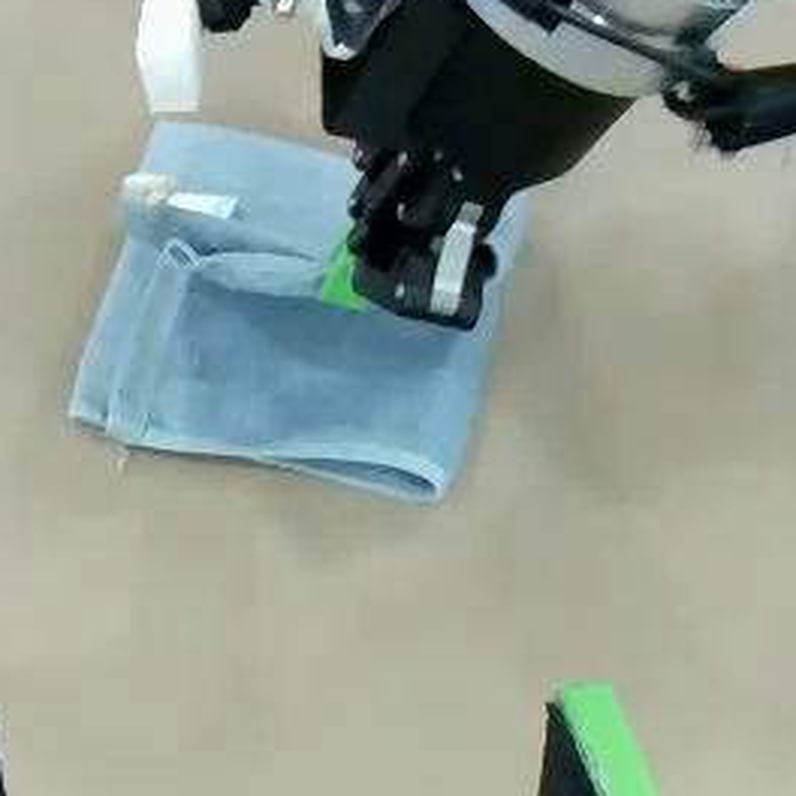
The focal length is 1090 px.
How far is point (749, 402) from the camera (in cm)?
51.1
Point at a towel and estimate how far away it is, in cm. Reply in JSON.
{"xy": [218, 351], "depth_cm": 50.0}
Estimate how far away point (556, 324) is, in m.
0.524
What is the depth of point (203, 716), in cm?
42.9
